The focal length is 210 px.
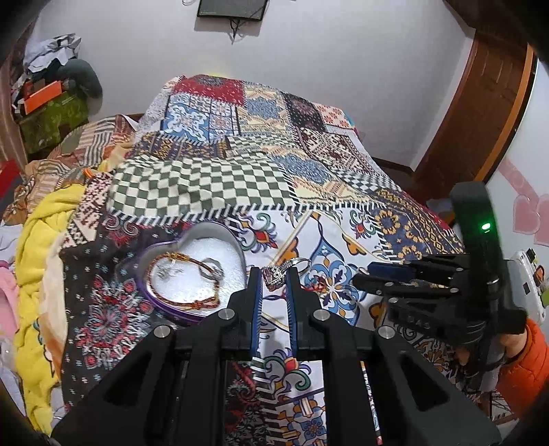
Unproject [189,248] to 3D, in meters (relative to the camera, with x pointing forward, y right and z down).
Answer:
(0.186, -0.081, 0.026)

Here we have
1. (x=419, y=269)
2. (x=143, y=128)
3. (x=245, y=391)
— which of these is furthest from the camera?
(x=143, y=128)

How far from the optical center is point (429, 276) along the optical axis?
0.168 metres

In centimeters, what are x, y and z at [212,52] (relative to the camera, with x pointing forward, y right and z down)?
(98.2, -40.1, -107.7)

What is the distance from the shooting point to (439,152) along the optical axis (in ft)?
5.064

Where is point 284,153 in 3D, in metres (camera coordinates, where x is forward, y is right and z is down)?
(0.422, 0.018, -0.140)

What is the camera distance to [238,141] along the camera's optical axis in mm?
472

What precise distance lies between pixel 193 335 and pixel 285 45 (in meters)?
1.532

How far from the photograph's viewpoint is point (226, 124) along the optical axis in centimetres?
53.6

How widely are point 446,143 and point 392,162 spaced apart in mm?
679

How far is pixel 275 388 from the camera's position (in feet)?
0.438

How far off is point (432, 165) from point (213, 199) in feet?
7.420

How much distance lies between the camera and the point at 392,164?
1.984m

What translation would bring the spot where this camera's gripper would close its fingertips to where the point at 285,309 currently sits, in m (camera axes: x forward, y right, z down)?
(0.063, 0.011, 0.052)

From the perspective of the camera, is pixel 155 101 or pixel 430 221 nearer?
pixel 430 221

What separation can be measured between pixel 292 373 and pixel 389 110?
6.578 feet

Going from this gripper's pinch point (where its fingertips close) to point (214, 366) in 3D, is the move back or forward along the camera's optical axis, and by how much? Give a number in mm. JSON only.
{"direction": "back", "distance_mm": 79}

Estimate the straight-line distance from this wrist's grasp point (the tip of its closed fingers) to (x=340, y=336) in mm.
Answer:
70

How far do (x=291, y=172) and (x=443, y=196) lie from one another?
2003mm

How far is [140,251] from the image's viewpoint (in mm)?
191

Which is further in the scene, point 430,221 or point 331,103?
point 331,103

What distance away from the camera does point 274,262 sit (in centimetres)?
22.5

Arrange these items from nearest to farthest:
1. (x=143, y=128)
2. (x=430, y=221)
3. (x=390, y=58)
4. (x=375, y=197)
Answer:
(x=430, y=221)
(x=375, y=197)
(x=143, y=128)
(x=390, y=58)

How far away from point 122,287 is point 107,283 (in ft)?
0.054

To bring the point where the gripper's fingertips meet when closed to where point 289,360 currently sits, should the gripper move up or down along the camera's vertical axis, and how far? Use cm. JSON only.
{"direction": "down", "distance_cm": 8.8}

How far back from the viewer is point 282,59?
1107mm

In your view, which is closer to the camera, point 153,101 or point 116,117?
point 153,101
